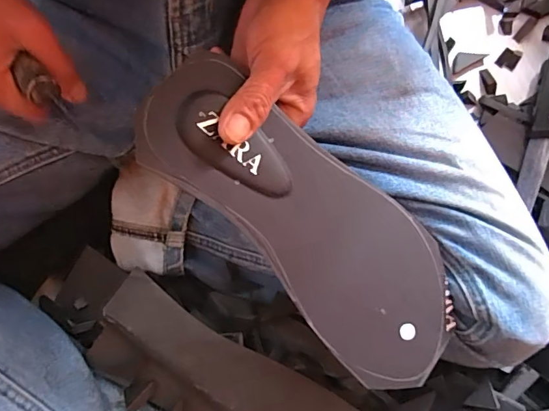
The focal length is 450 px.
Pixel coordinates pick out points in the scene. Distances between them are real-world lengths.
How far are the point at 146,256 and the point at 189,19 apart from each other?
20.3 centimetres

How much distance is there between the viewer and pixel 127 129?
14.46 inches

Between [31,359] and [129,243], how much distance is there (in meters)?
0.116

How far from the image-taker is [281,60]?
0.859ft

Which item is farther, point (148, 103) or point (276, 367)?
point (276, 367)

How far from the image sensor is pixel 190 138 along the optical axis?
261mm

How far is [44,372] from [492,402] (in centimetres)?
33.5

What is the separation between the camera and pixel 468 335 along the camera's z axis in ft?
1.021

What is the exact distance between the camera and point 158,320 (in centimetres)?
36.7

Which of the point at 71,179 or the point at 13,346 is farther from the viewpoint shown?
the point at 71,179

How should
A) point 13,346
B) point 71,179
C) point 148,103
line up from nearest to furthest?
point 148,103 < point 13,346 < point 71,179

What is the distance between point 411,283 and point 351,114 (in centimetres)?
13.9

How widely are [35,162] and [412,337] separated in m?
0.310

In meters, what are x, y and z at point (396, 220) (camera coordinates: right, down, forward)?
(0.085, 0.010, 0.307)

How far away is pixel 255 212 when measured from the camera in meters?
0.276

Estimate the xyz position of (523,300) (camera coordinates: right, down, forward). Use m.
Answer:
(0.170, 0.065, 0.300)

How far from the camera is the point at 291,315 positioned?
394 mm

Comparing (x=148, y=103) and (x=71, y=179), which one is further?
(x=71, y=179)

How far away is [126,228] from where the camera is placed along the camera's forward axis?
1.313 ft

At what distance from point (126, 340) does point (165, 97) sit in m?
0.225

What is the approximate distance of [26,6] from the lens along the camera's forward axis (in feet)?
0.930

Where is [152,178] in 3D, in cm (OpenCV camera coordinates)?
(-11.0, -2.4, 40.6)

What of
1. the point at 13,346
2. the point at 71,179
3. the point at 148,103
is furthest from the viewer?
the point at 71,179
